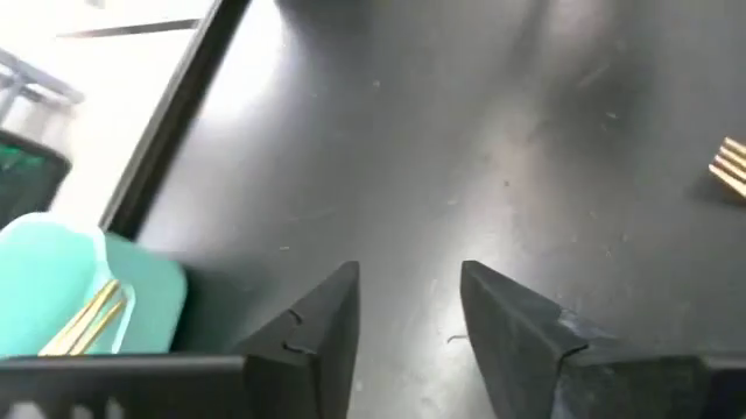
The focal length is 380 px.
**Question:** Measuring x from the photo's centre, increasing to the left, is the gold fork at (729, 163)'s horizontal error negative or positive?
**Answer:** Negative

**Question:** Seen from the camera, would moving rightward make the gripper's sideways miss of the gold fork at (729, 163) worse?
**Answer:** No

